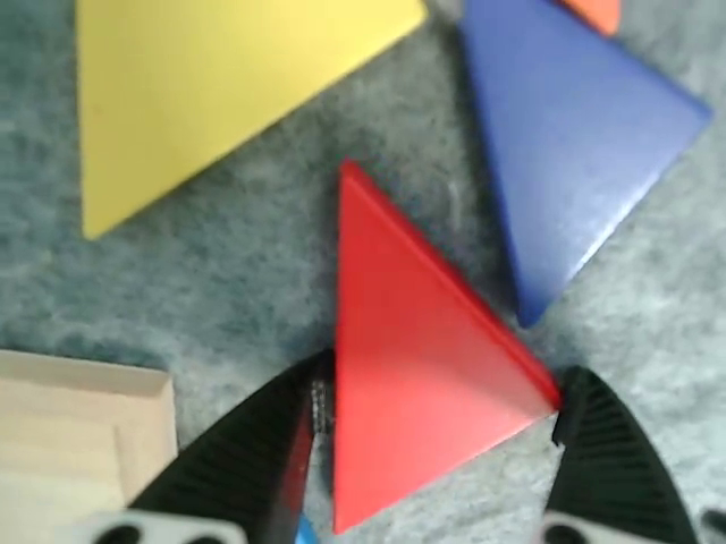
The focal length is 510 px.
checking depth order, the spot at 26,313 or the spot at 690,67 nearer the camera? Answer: The spot at 690,67
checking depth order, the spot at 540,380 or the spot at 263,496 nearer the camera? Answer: The spot at 263,496
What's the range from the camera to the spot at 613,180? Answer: 8.4 centimetres
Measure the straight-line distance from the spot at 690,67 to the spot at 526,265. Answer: 4.1 centimetres
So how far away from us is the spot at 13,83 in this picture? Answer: 8.8 centimetres
